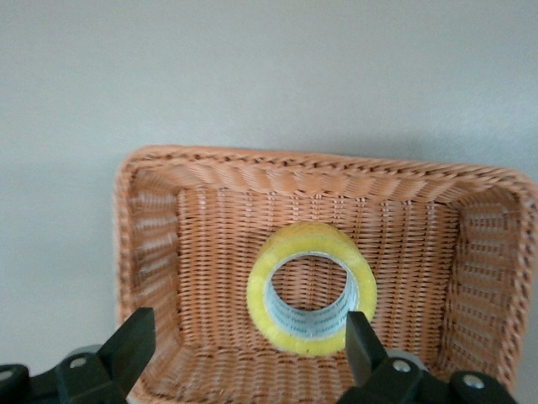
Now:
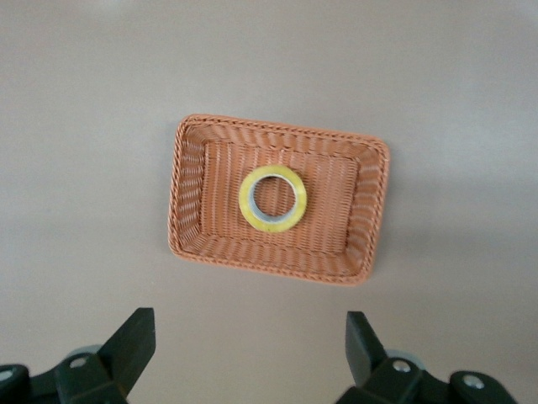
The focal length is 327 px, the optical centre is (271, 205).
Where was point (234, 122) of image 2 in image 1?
[227, 158]
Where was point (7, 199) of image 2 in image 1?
out of view
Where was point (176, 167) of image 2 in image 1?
[122, 249]
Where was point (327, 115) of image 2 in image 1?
[397, 127]
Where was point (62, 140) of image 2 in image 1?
out of view
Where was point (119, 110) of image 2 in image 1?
[24, 142]
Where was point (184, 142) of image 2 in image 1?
[134, 200]
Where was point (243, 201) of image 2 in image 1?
[256, 303]
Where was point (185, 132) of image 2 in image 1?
[134, 182]
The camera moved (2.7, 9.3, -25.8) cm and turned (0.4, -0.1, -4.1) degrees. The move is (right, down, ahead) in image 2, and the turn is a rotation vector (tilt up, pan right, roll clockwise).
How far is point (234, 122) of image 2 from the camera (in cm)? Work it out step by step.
Match in image 1: (227, 158)
Lens distortion: small
Without the rotation = (227, 158) rotated by (-0.4, 0.1, 4.1) degrees = (231, 157)
Shift in y = 157 - 122 = 35 px
Pixels from centre = 157 - 205 = -48 px
Depth = (focal length * move down - pixels from centre * move ahead) / shift = (327 * 9.3 - (-48) * (-25.8)) / 35 = (3041.1 - 1238.4) / 35 = 1802.7 / 35 = 51.5 cm
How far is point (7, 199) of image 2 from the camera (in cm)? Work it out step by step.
Match in image 1: out of view, so can't triangulate
Estimated depth ≈ 63.9 cm
